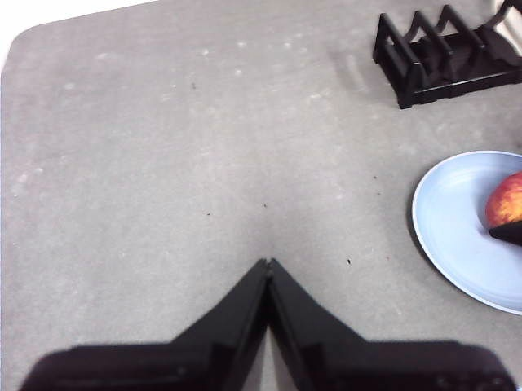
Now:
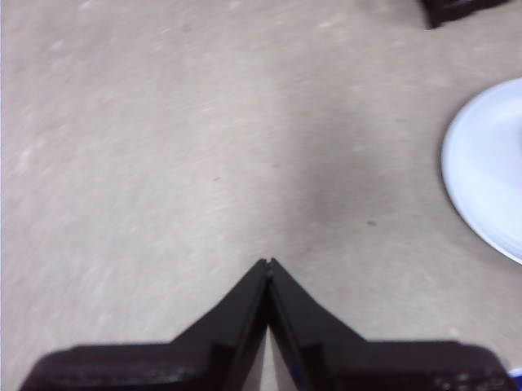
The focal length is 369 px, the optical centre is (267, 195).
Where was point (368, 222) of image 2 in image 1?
[346, 260]
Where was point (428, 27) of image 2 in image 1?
[400, 107]
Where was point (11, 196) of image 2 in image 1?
[1, 215]
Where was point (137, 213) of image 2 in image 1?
[129, 240]
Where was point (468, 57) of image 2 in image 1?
[431, 132]
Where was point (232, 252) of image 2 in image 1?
[219, 280]
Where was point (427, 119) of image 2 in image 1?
[398, 178]
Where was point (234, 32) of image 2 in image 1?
[235, 93]
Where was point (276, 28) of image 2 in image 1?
[273, 94]
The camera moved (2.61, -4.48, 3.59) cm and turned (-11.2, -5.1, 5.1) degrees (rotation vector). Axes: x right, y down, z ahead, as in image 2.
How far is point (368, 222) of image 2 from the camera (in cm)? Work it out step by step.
In image 1: (346, 260)
Lens distortion: small
With the camera's turn undone = (346, 260) rotated by (11.2, 5.1, -5.1) degrees = (382, 179)
Shift in y = 179 − 222 = -43 px
Pixels from centre = 179 − 195 = -16 px
Depth = (focal length × move down − pixels from centre × move ahead) ÷ shift = (369 × (-4.48) − (-16) × 3.59) ÷ (-43) = (-1653.12 − (-57.44)) ÷ (-43) = -1595.68 ÷ (-43) = 37.1 cm
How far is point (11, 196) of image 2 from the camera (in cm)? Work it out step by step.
In image 1: (1, 215)
Lens distortion: small
With the camera's turn undone = (1, 215) rotated by (11.2, 5.1, -5.1) degrees = (47, 165)
Shift in x = 47 − 11 = 36 px
Pixels from centre = 47 − 267 = -220 px
Depth = (focal length × move right − pixels from centre × move ahead) ÷ shift = (369 × 2.61 − (-220) × 3.59) ÷ 36 = (963.09 − (-789.8)) ÷ 36 = 1752.89 ÷ 36 = 48.7 cm
